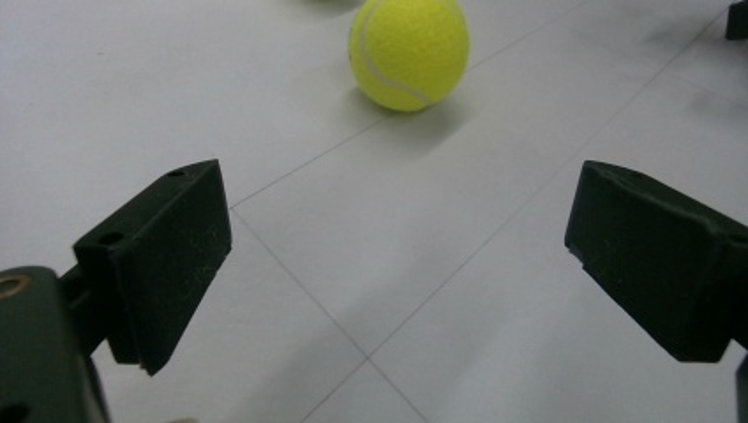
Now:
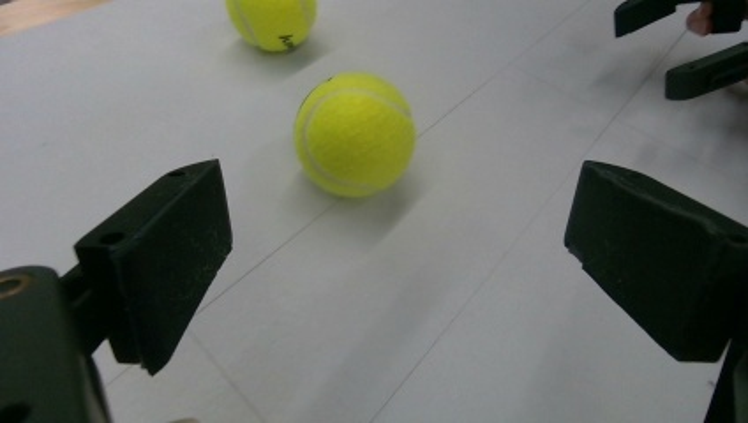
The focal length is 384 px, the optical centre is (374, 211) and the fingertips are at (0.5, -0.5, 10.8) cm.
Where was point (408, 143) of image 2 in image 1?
[465, 50]
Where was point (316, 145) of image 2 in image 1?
[375, 41]
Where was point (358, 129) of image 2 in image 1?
[419, 24]
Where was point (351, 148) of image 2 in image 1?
[411, 43]
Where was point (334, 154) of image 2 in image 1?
[392, 49]
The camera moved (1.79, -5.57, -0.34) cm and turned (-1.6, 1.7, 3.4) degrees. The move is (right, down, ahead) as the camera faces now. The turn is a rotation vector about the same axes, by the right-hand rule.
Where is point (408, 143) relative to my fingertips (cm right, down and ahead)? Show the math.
Same point in image 1: (465, 50)
Lens distortion: small
With the camera's turn undone = (465, 50) rotated by (1.6, -1.7, -3.4) degrees = (444, 33)
Disparity in y = 33 - 143 = -110 px
Pixels from centre = 33 - 211 = -178 px
Depth = (focal length × move down - pixels from centre × move ahead) / disparity = (384 × (-5.57) - (-178) × (-0.34)) / (-110) = (-2138.88 - 60.52) / (-110) = -2199.4 / (-110) = 20.0 cm
Right of the camera = (x - centre x) × depth / focal length = (408 - 374) × 20.0 / 384 = 1.8 cm
Down from the camera = (y - centre y) × depth / focal length = (143 - 211) × 20.0 / 384 = -3.5 cm
From the fingertips = (right, down, depth) - fingertips = (1.8, -3.5, 20.0) - (0.5, -0.5, 10.8) = (1.3, -3.0, 9.2) cm
Would the fingertips close on that exact spot? no
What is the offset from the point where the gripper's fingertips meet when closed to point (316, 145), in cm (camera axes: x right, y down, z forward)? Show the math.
Same point in image 1: (375, 41)
Lens distortion: small
With the camera's turn undone = (375, 41) rotated by (1.6, -1.7, -3.4) degrees = (353, 28)
Disparity in y = 28 - 145 = -117 px
Pixels from centre = 28 - 211 = -183 px
Depth = (focal length × move down - pixels from centre × move ahead) / disparity = (384 × (-5.57) - (-183) × (-0.34)) / (-117) = (-2138.88 - 62.22) / (-117) = -2201.1 / (-117) = 18.8 cm
Right of the camera = (x - centre x) × depth / focal length = (316 - 374) × 18.8 / 384 = -2.8 cm
Down from the camera = (y - centre y) × depth / focal length = (145 - 211) × 18.8 / 384 = -3.2 cm
From the fingertips = (right, down, depth) - fingertips = (-2.8, -3.2, 18.8) - (0.5, -0.5, 10.8) = (-3.3, -2.7, 8.0) cm
Would the fingertips close on that exact spot? no
